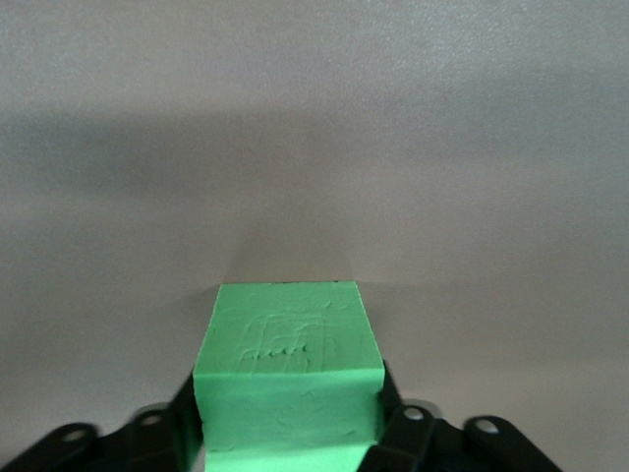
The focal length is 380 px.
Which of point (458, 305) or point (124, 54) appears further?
point (458, 305)

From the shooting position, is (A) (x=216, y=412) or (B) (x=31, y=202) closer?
(A) (x=216, y=412)

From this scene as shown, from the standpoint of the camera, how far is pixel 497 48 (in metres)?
0.143

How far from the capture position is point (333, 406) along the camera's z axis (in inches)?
4.86

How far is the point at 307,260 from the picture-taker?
6.66 inches

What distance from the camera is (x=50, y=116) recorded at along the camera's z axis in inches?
5.51

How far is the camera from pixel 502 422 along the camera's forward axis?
0.103m

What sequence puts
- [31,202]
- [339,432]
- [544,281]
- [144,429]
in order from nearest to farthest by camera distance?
[144,429] → [339,432] → [31,202] → [544,281]

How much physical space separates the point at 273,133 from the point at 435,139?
0.065 metres

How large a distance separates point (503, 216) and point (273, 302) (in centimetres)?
10.8

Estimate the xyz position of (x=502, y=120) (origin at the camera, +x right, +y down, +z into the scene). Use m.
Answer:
(0.075, -0.048, 0.153)

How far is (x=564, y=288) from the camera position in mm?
185

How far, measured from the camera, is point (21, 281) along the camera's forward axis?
0.162 m

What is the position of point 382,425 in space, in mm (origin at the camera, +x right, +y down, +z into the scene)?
(21, 60, 122)

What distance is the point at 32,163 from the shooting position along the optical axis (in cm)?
14.5

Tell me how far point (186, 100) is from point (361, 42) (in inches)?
2.70

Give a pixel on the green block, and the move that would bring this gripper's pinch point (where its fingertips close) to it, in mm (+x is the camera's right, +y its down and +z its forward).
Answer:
(290,365), offset (2, -19, -42)

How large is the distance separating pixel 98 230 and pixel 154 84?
2.54 inches
